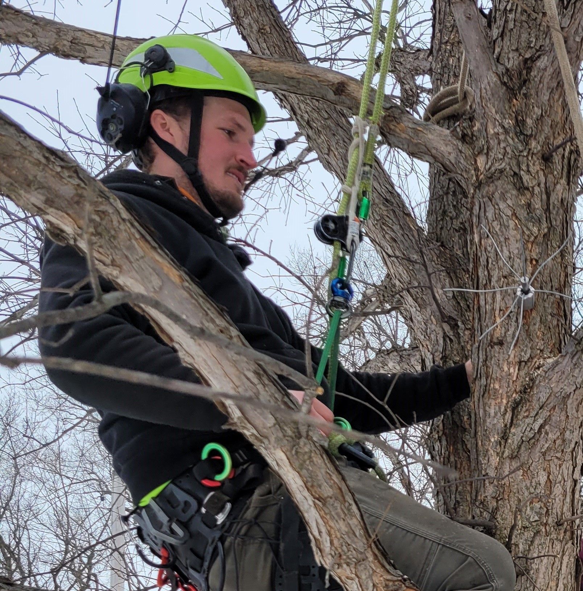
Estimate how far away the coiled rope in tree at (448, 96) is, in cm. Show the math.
Endpoints: (465, 54), (423, 120)
Physical size ≈ 28.0 cm
Size in pixels = sqrt((465 - 423)^2 + (120 - 54)^2) = 78 px
Focal length ≈ 770 px
Depth = focal length * physical size / size in pixels = 770 * 28.0 / 78 = 276.4 cm
